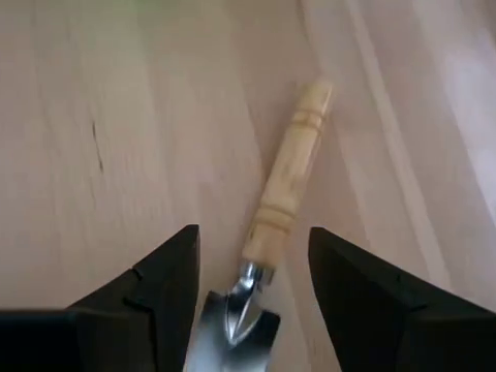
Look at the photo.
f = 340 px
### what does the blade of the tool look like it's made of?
it looks like shiny metal.

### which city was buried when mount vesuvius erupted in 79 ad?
pompeii was buried, along with nearby towns such as herculaneum.

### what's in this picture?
a small garden trowel lies on a light wood-look surface, with two black gripper fingers at the bottom of the view.

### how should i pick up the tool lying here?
grip it around the middle of the handle and lift gently, keeping the blade from swinging into anything.

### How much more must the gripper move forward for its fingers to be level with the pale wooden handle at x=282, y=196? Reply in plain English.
The along-axis distance from the fingertips to the pale wooden handle at x=282, y=196 works out to 0.05m.

